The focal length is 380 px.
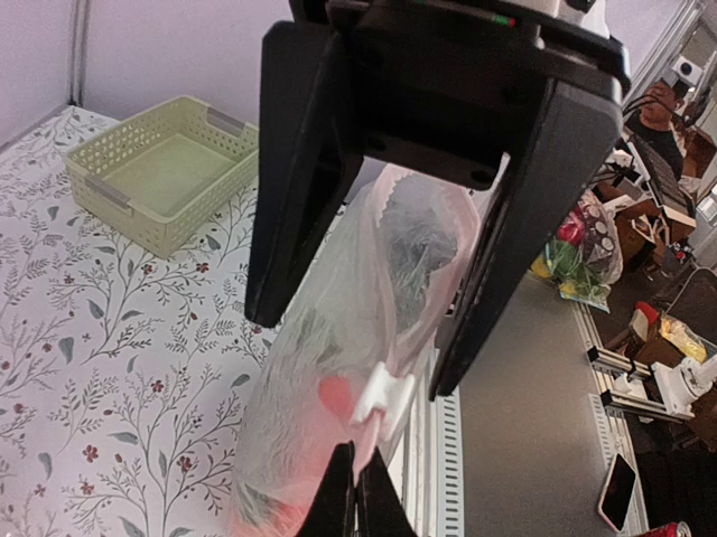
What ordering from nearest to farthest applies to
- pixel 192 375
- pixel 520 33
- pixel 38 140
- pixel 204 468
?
1. pixel 520 33
2. pixel 204 468
3. pixel 192 375
4. pixel 38 140

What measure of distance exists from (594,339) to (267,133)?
3.006 ft

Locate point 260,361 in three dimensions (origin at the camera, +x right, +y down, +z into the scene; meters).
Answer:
(-0.110, 0.115, 0.428)

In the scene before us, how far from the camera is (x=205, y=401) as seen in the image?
36.8 centimetres

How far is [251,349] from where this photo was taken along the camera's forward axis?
43.4 centimetres

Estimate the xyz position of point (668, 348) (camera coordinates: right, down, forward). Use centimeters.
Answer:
(107.2, 29.2, 98.1)

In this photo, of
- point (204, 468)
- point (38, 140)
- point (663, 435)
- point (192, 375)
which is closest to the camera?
point (204, 468)

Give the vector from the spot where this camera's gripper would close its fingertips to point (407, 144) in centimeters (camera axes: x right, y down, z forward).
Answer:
(1.8, -9.3, 3.3)

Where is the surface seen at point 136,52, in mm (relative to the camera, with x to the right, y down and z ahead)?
(-424, -410, 580)

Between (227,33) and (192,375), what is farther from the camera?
(227,33)

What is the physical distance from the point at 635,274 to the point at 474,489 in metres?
4.122

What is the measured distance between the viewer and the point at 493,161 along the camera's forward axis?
0.119 m

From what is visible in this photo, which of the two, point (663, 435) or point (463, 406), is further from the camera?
point (663, 435)

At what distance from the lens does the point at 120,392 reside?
0.331 meters

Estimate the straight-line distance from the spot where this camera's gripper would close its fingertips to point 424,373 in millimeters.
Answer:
442

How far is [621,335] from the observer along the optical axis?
1204 millimetres

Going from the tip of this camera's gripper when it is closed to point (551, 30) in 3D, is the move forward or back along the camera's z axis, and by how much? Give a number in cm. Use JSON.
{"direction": "back", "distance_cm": 1.7}

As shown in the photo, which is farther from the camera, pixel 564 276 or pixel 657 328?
pixel 657 328

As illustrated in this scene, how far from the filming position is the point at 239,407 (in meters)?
0.379

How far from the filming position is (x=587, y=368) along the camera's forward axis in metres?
0.674

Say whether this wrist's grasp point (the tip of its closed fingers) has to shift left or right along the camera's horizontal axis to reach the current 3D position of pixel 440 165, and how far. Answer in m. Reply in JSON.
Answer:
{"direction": "right", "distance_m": 0.030}

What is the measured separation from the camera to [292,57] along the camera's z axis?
0.083m

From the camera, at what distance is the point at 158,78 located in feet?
2.031

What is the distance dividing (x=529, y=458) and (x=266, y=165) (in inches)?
22.29

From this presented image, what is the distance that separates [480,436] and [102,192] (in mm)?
590

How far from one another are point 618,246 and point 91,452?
98.4 centimetres

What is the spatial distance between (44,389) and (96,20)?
2.241 feet
